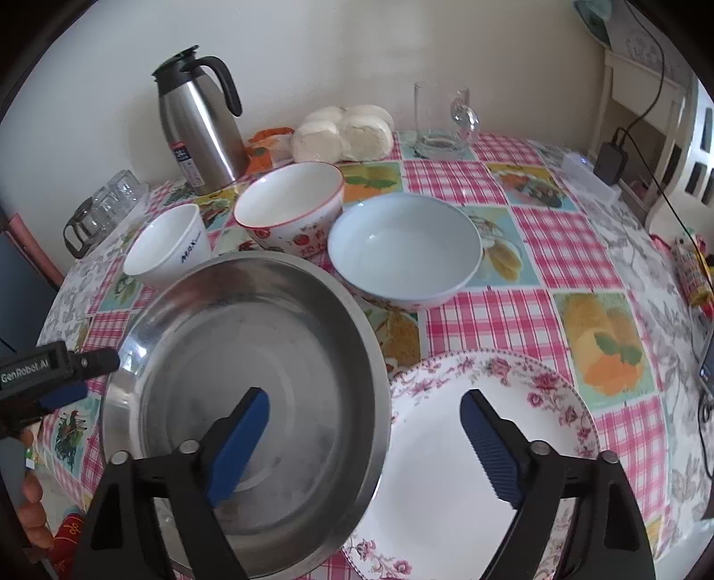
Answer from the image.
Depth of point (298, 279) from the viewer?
Approximately 0.187 m
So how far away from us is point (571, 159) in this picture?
Approximately 0.303 m
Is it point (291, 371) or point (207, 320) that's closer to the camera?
Point (291, 371)
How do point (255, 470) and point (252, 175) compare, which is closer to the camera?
Point (255, 470)
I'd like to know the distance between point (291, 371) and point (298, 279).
Approximately 0.064 m
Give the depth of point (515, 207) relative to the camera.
Approximately 0.278 m
